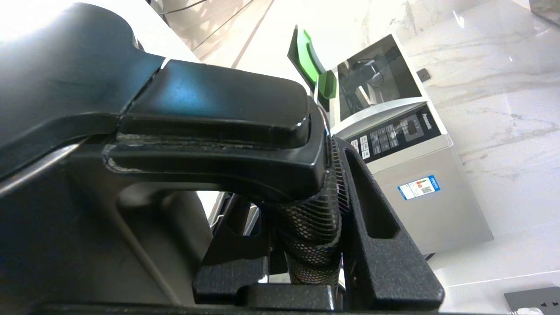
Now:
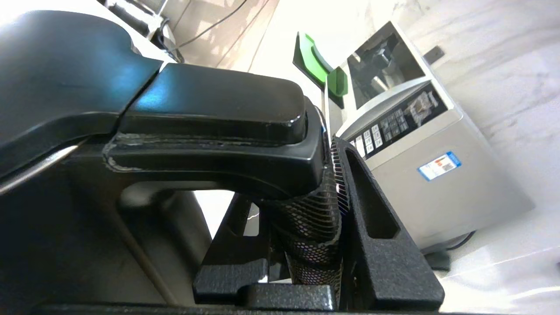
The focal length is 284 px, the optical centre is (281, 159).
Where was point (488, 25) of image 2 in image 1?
[475, 59]
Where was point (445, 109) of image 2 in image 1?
[438, 134]
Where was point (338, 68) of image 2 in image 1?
[330, 71]
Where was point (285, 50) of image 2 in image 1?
[281, 40]
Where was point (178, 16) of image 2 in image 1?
out of view
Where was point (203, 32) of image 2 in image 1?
[194, 3]
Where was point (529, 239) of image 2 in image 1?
[482, 268]
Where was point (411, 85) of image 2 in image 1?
[406, 103]
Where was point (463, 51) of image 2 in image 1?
[448, 78]
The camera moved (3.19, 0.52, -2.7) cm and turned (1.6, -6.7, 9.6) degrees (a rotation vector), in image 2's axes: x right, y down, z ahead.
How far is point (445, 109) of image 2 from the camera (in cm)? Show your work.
Same point in image 1: (438, 134)
Lens distortion: small
Corrected for the turn = (438, 134) rotated by (-1.6, 6.7, -9.6) degrees = (477, 110)
Parallax in x = 477 - 445 = 32 px
Pixels from centre = 477 - 281 = 196 px
Depth = (focal length × move right - pixels from centre × move ahead) / parallax = (284 × 3.19 - 196 × (-2.7)) / 32 = (905.96 - (-529.2)) / 32 = 1435.16 / 32 = 44.8 cm
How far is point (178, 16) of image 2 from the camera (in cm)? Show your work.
Same point in image 1: out of view, so can't triangulate
Estimated depth ≈ 151.6 cm
